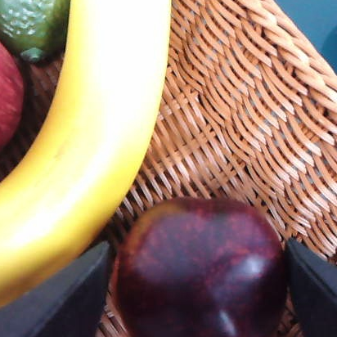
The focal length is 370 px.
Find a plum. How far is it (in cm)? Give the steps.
Pixel: (200, 276)
Edges: (114, 277), (286, 277)
Size in the image = 286 - 114 = 172 px
True size ≈ 5.4 cm
Distance = focal length × true size / size in the image = 370 × 5.4 / 172 = 11.6 cm
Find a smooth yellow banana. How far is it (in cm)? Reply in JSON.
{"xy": [86, 152], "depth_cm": 13.3}
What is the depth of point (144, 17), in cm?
14.3
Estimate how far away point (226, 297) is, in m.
0.105
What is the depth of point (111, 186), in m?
0.137
